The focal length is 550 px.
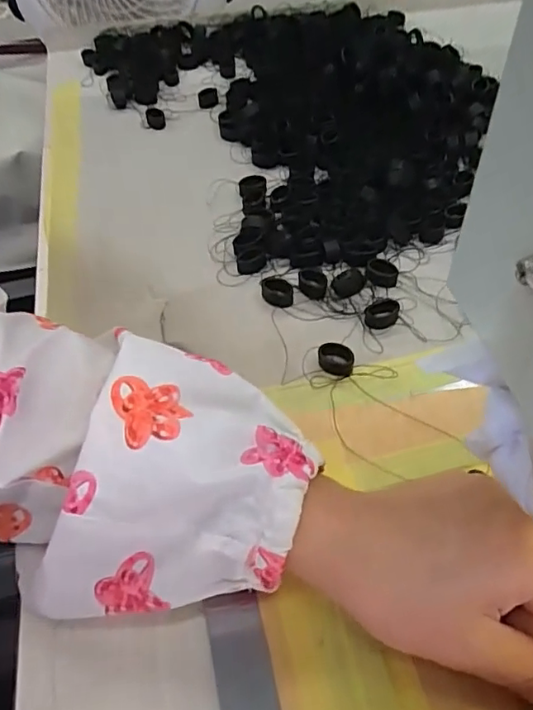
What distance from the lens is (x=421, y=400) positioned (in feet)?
0.949

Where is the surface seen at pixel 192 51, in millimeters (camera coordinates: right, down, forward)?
(-75, -309, 566)

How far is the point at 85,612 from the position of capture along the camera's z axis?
0.708 feet

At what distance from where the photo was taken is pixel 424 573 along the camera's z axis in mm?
188

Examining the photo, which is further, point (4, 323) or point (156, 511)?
point (4, 323)

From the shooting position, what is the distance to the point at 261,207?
39.0 cm

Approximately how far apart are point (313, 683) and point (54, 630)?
10.8 cm

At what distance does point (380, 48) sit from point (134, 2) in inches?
12.30

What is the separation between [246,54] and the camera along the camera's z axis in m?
0.563

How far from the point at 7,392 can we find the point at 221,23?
0.525 metres

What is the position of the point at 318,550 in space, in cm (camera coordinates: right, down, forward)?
(1.9, 7.1, 19.9)

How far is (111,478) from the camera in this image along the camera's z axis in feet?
0.658

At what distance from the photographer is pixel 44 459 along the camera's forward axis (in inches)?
8.76

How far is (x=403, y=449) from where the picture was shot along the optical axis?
0.274 m

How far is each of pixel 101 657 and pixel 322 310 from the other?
21.0cm

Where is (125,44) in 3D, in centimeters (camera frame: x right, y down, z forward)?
(-14.2, -31.4, 56.3)

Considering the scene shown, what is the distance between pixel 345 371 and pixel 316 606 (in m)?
0.122

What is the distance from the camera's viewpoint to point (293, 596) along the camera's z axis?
0.230 metres

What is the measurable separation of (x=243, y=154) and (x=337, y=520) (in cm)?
33.0

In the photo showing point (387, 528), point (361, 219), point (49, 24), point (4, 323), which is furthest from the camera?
point (49, 24)

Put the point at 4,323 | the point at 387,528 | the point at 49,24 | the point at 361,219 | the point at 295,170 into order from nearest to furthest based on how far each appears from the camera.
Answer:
the point at 387,528, the point at 4,323, the point at 361,219, the point at 295,170, the point at 49,24

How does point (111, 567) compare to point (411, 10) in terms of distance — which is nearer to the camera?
point (111, 567)

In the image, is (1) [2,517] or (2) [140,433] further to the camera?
(1) [2,517]
